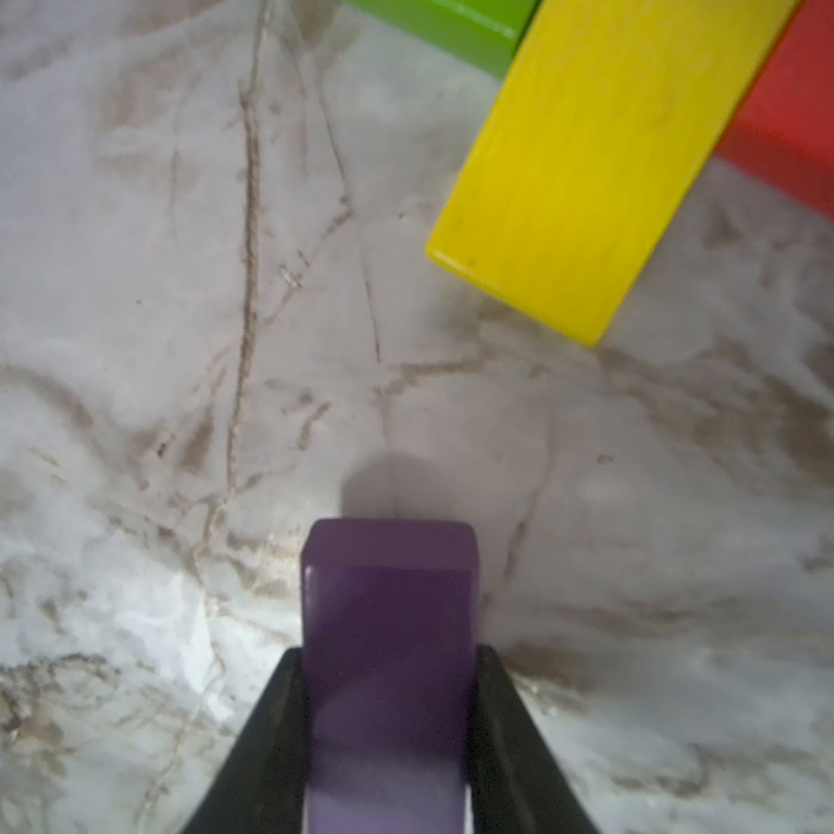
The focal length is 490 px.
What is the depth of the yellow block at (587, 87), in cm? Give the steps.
True span: about 2.8 cm
Edge pixels: (520, 48), (707, 157)
Span in pixels = sqrt((707 - 520)^2 + (157 - 48)^2) = 216 px
Depth = focal length * true span / span in pixels = 490 * 2.8 / 216 = 6.4 cm
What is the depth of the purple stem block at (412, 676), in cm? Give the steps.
True span: about 2.9 cm
Edge pixels: (304, 676), (473, 676)
Span in pixels = 473 - 304 = 169 px
Depth = focal length * true span / span in pixels = 490 * 2.9 / 169 = 8.4 cm
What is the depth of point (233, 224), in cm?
9.3
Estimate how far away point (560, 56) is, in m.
0.066
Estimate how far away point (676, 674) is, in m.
0.091
